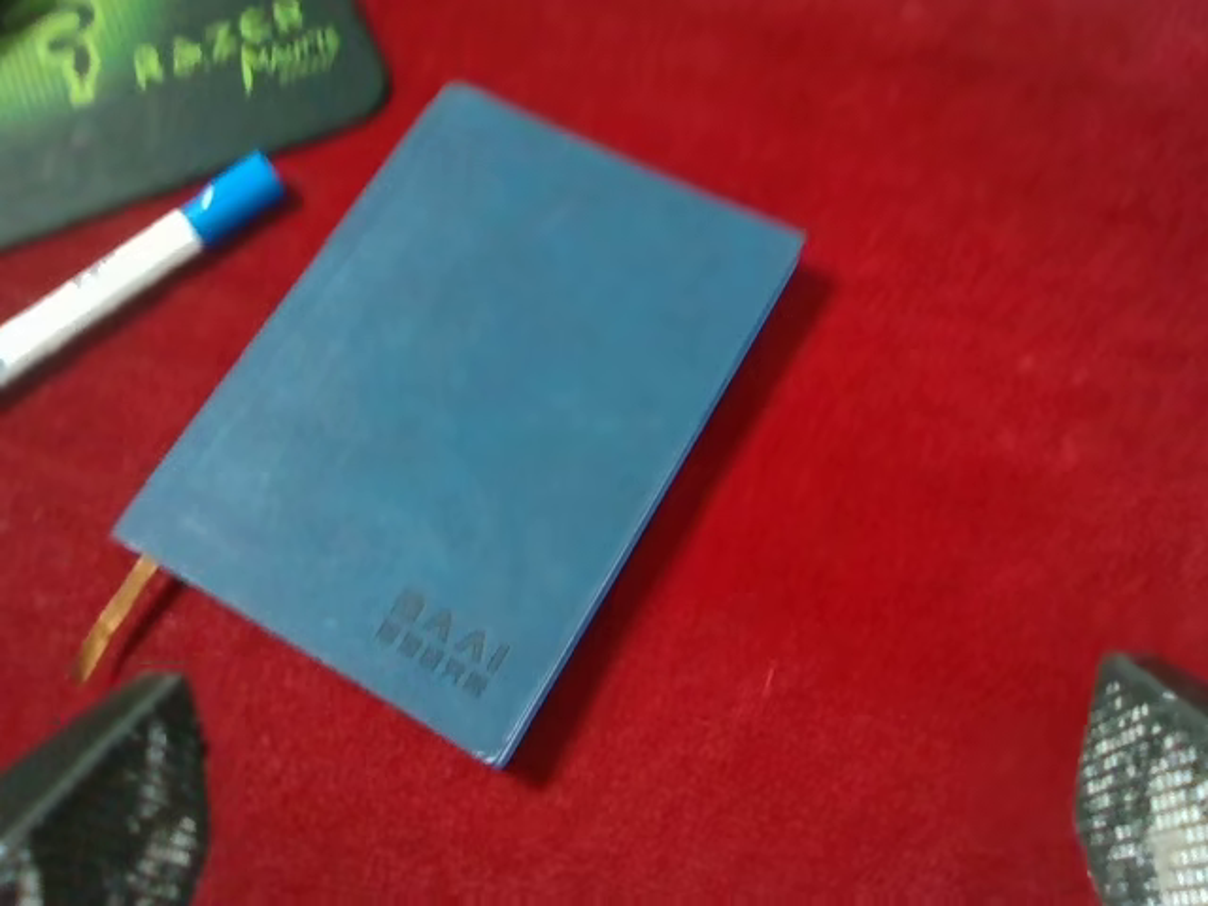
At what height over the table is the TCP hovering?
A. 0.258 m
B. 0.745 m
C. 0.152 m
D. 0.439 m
A. 0.258 m
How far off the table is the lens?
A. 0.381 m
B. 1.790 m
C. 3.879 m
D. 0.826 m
A. 0.381 m
